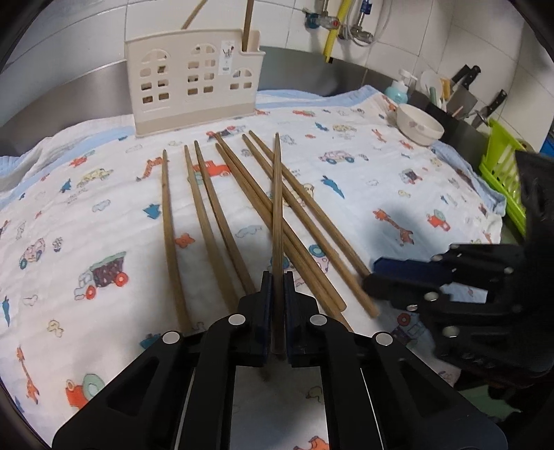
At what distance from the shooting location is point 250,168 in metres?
0.213

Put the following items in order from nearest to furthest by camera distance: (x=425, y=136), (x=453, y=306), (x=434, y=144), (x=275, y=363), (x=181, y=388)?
1. (x=181, y=388)
2. (x=453, y=306)
3. (x=275, y=363)
4. (x=425, y=136)
5. (x=434, y=144)

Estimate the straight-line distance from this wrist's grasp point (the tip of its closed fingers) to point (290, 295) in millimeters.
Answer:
33

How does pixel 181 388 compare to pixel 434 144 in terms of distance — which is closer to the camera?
pixel 181 388

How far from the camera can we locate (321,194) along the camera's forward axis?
0.203 metres

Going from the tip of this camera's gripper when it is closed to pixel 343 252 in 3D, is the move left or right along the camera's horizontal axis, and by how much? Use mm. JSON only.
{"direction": "right", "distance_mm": 52}

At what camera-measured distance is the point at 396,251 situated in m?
0.173

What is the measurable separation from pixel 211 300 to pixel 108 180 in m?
0.175

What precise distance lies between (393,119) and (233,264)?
523 millimetres

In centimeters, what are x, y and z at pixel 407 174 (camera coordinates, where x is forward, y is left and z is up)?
(27.4, -19.2, 7.4)

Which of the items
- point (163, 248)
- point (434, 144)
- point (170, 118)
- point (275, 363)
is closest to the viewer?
point (275, 363)

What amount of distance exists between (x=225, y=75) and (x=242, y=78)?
0.029 meters

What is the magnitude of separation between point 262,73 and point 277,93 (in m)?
0.058

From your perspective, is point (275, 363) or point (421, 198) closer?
point (275, 363)

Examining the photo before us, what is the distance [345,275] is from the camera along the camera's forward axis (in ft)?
0.482

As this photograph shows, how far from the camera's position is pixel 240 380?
93 millimetres

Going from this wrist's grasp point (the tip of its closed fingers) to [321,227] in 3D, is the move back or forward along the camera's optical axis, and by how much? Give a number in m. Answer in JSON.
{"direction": "forward", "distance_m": 0.046}

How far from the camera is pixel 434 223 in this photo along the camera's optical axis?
21.1 centimetres

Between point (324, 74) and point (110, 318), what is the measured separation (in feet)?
1.987

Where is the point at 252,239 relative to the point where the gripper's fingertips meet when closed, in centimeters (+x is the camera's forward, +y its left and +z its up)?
(2.7, 1.9, 2.3)

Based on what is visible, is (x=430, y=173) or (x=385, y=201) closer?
(x=385, y=201)

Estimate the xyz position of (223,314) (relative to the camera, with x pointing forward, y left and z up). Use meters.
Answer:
(0.118, 0.034, -0.054)

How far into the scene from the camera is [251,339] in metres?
0.072

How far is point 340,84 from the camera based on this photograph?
493 mm

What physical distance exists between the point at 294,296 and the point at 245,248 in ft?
0.211

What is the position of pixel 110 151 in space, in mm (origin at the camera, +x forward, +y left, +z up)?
(205, 221, 96)

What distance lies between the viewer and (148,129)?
0.761 ft
